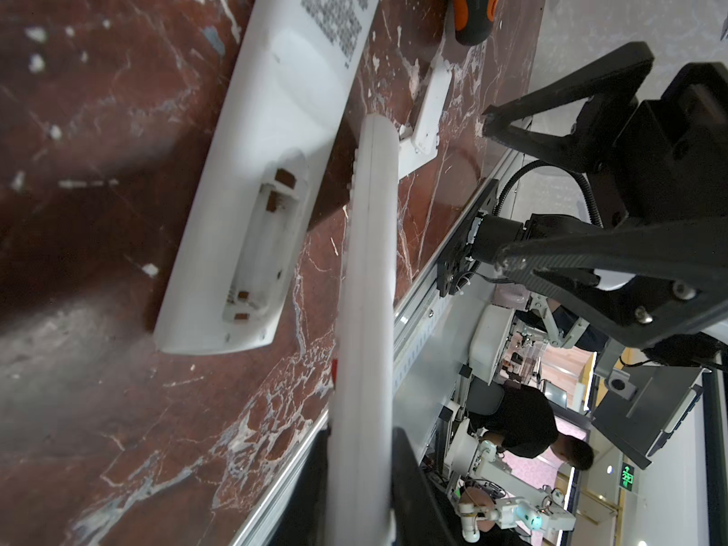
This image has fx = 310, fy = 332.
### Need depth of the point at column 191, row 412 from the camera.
14 centimetres.

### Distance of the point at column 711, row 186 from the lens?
12 centimetres.

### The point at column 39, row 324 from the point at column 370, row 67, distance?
18 centimetres.

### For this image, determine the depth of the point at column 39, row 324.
9 centimetres.

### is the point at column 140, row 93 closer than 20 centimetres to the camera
Yes.

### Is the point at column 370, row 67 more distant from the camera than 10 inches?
No.

